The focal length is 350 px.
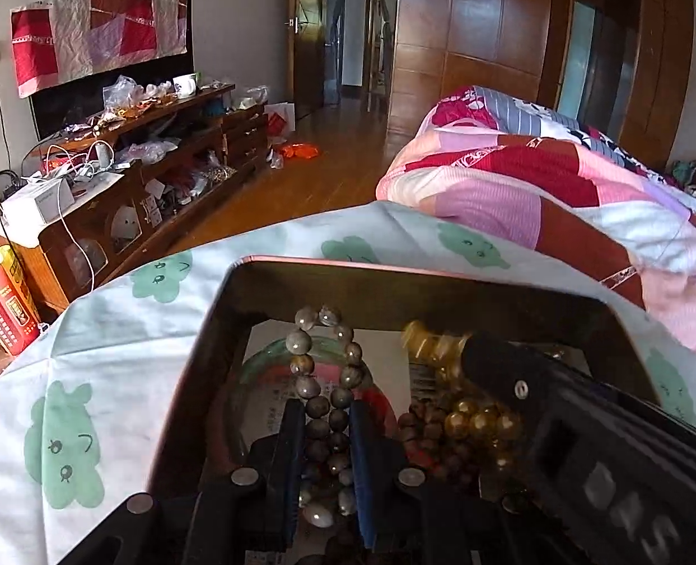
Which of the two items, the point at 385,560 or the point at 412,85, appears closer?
the point at 385,560

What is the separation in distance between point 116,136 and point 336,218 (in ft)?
3.364

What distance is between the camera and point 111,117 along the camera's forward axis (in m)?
0.874

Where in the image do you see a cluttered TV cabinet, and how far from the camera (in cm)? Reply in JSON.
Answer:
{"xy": [141, 172], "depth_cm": 98.3}

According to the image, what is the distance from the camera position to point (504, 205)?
0.415 meters

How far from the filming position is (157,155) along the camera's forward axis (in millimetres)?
1026

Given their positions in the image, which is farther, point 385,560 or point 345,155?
point 345,155

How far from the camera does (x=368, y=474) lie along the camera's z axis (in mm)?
74

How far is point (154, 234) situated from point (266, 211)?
0.529m

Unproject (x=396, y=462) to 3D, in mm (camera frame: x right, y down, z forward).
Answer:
(13, 46, 80)

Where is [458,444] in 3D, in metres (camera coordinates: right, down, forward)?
(0.042, 0.059, 0.113)

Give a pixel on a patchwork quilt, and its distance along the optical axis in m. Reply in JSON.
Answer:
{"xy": [573, 199], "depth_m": 0.528}

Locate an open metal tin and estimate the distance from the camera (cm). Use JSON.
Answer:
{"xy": [377, 269], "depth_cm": 15.0}

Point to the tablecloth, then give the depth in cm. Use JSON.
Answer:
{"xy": [57, 440], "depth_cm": 10.2}

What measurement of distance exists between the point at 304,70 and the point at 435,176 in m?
2.881

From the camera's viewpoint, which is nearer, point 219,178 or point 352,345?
point 352,345

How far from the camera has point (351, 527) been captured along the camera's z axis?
0.315 feet

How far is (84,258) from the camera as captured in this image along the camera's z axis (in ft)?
2.654

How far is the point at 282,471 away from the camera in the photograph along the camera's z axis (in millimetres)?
74

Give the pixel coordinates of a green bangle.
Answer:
(259, 362)

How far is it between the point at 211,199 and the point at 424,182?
116.1 cm

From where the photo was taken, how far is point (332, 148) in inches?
90.00

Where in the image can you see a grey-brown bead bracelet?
(301, 342)
